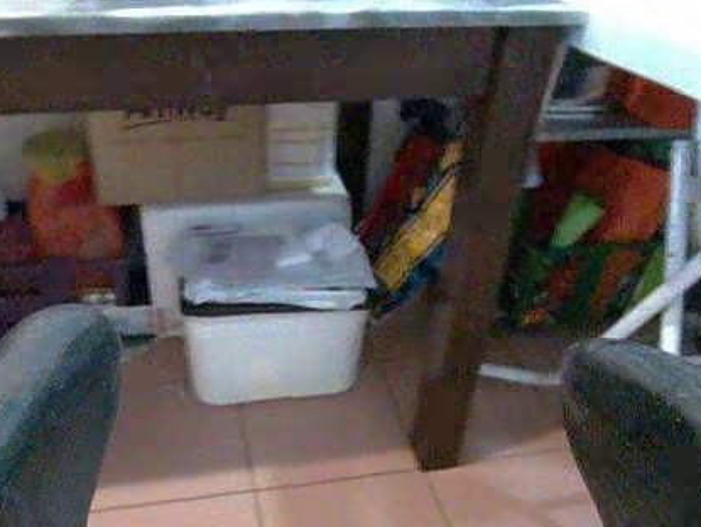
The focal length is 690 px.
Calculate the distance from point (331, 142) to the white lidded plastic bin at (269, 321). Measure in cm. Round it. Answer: about 39 centimetres
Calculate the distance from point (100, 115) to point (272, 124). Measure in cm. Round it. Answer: about 30 centimetres
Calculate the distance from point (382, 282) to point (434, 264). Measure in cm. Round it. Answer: about 11 centimetres
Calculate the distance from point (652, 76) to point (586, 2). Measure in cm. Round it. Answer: about 14 centimetres
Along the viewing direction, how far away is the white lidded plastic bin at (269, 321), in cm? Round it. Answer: about 109 centimetres
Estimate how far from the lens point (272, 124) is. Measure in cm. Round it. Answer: about 124 centimetres
